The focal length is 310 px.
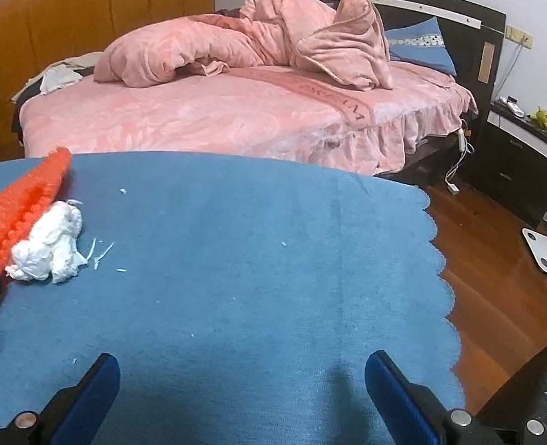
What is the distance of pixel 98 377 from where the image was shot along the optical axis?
7.9 centimetres

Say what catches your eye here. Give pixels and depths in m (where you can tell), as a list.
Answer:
- pink bed (242, 110): 0.578 m
- net (18, 210)
- white scale (546, 253)
- black nightstand (526, 150)

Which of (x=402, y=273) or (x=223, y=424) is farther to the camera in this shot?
(x=402, y=273)

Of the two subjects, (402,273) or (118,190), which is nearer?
(402,273)

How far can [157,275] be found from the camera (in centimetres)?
16.6

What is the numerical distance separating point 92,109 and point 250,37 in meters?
0.621

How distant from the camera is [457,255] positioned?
0.969 m

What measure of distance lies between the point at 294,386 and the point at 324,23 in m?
1.054

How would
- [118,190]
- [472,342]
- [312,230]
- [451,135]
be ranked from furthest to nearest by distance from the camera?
[451,135], [472,342], [118,190], [312,230]

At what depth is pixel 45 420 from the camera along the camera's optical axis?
0.051 m

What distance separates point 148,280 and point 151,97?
0.635 metres

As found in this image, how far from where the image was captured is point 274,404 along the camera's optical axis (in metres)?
0.113

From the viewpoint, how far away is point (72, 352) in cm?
12.0

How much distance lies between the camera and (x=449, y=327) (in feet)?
0.521

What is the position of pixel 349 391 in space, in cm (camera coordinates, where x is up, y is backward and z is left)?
(-7.4, -11.9, -3.6)

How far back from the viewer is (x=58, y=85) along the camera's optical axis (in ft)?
3.327

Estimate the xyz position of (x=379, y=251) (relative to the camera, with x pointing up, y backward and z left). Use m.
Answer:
(-0.018, -0.194, -0.070)

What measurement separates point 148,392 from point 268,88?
737mm
